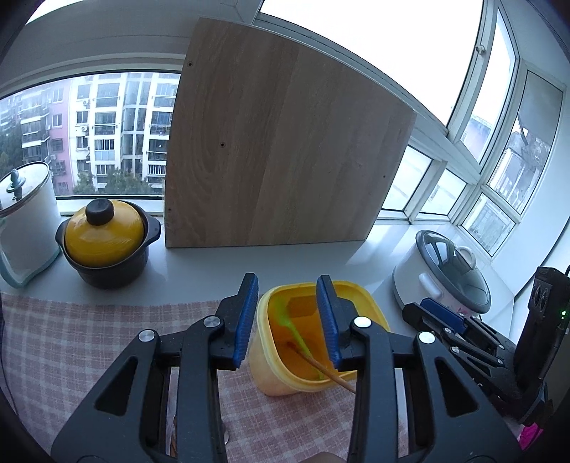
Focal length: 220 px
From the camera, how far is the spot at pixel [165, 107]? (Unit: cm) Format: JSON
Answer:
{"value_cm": 34.8}
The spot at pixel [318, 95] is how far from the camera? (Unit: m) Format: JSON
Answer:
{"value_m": 0.341}
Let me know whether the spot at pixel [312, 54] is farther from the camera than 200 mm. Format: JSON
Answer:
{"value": true}
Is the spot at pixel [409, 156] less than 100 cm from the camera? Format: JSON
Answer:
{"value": true}
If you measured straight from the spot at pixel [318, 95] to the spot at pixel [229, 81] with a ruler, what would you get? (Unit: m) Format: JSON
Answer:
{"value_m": 0.159}
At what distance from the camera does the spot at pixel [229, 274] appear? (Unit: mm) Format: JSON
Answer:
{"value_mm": 389}
